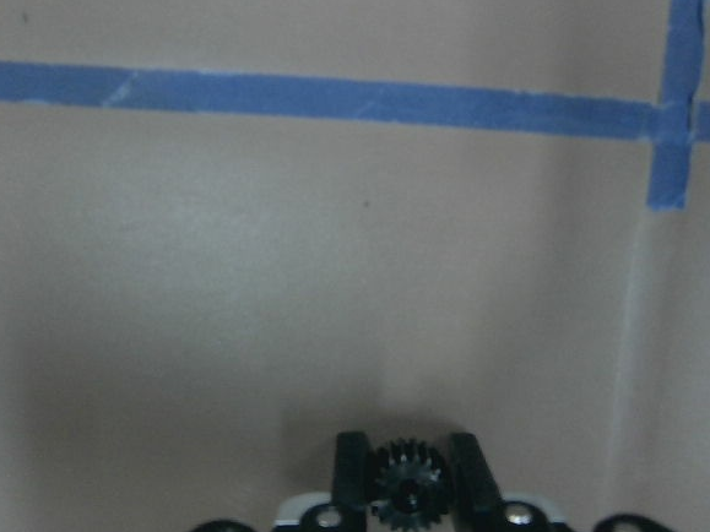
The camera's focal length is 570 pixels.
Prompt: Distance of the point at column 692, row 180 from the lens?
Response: 0.145 m.

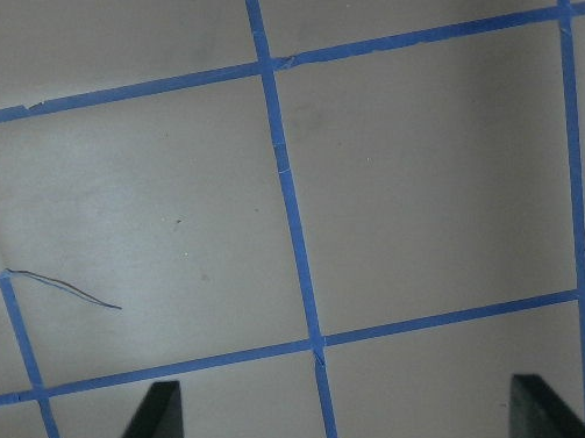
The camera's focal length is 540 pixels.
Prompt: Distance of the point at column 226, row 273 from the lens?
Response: 0.463 m.

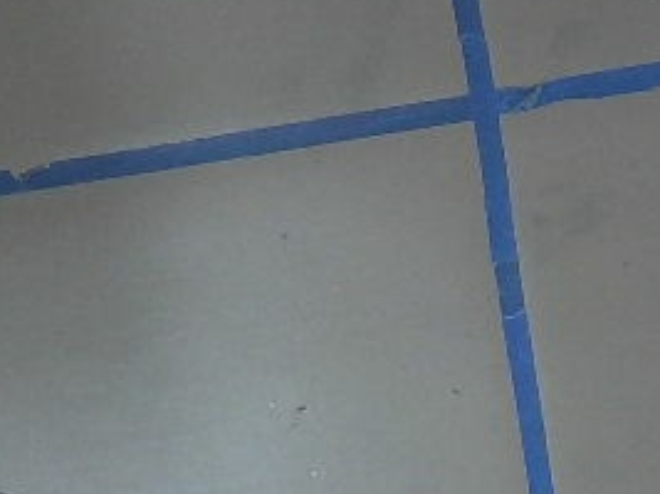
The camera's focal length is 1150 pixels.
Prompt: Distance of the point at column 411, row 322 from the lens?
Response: 0.470 m.

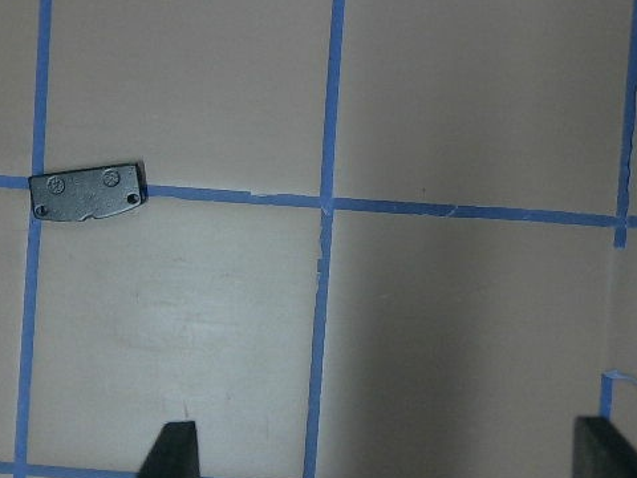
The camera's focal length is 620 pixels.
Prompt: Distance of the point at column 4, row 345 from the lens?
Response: 0.522 m.

